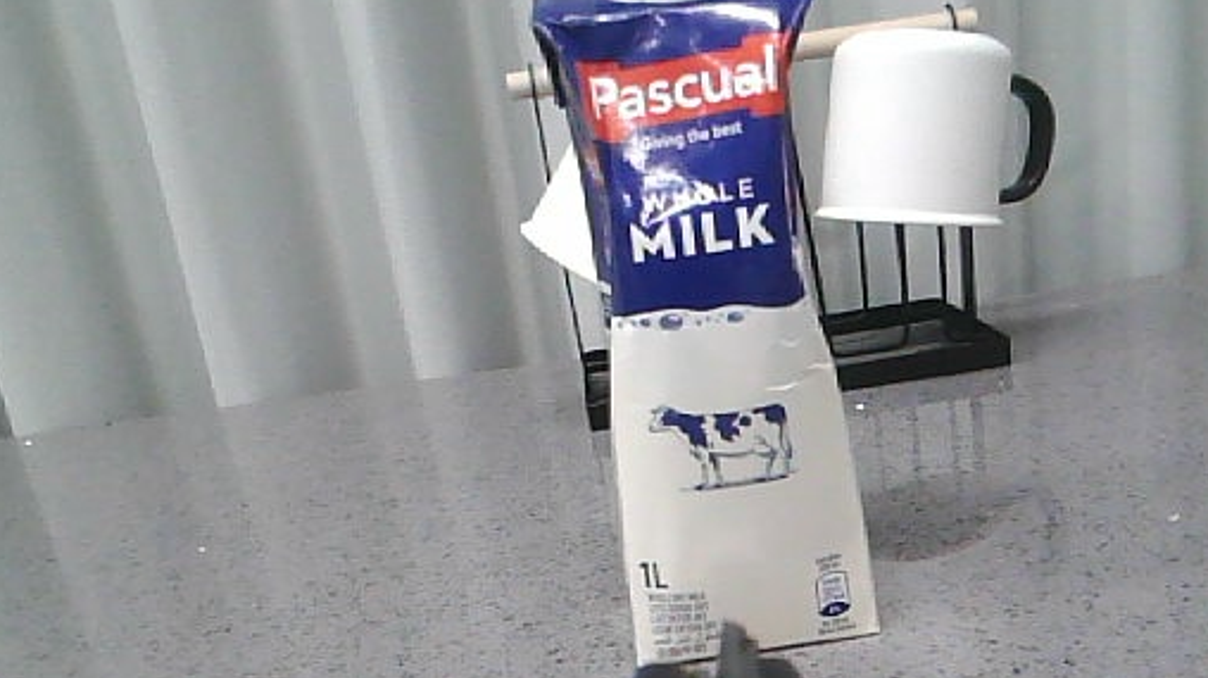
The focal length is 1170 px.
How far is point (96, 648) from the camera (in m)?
0.42
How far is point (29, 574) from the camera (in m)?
0.50
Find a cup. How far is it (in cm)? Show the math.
Pixel: (916, 93)
Edges: (934, 224), (944, 32)
Span in the image = √((944 − 934)² + (224 − 32)²) = 192 px
Real span ≈ 8.5 cm
Distance = focal length × real span ÷ span in the image = 1170 × 8.5 ÷ 192 = 51.8 cm
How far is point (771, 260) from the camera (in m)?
0.30
